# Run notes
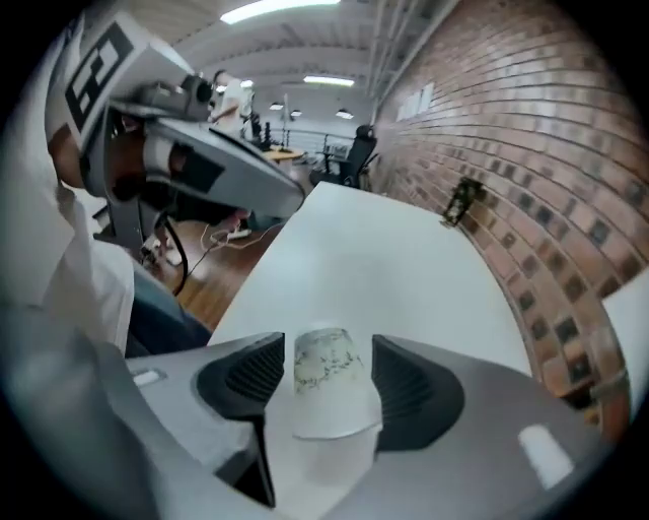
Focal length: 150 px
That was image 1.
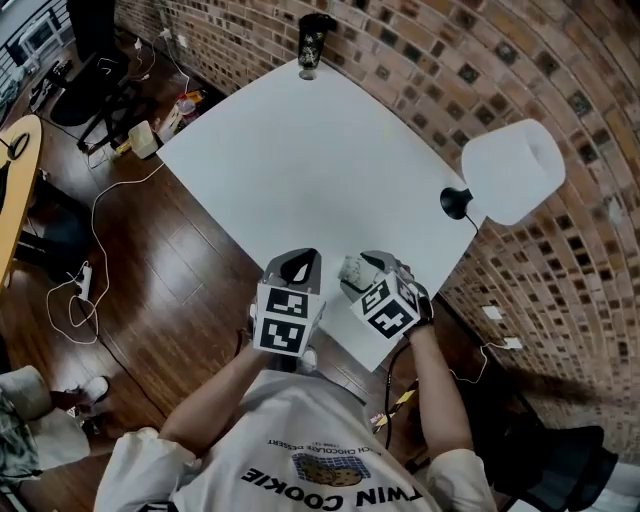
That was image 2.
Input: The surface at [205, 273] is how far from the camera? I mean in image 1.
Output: Around 112.3 cm.
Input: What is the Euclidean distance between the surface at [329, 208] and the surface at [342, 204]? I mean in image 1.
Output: Around 5.8 cm.
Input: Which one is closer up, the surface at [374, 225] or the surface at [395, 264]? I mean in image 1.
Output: The surface at [395, 264].
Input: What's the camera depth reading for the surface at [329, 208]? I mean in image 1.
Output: Around 41.8 cm.
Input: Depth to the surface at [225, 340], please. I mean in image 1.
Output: Around 15.0 cm.
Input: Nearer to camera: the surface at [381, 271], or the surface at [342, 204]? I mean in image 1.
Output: The surface at [381, 271].
